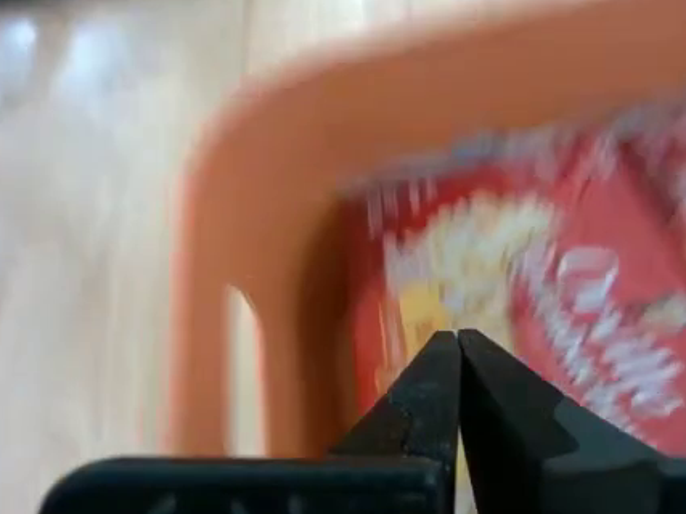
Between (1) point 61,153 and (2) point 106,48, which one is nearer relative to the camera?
(1) point 61,153

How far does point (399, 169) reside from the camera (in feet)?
0.616

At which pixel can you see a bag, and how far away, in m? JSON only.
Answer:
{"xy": [577, 291], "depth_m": 0.140}

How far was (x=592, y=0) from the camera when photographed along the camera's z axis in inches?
6.26

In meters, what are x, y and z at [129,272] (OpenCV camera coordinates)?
(-0.113, 0.008, 0.292)

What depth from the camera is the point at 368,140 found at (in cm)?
18.7

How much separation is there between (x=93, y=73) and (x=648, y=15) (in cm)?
37.8

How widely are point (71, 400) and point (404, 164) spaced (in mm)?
192

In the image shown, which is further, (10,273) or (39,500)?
(10,273)

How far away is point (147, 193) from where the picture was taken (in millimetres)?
322

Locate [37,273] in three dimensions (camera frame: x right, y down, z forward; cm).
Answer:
(-16.8, 1.0, 30.9)

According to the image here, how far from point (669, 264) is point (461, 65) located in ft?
0.297

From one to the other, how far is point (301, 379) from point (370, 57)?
10.6 centimetres

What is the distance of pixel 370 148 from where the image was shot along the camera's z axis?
18.9cm

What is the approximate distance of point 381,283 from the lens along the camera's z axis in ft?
0.537

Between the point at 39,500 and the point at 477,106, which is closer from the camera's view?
the point at 477,106

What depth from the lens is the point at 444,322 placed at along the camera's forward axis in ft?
0.487

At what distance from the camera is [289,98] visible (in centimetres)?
17.2
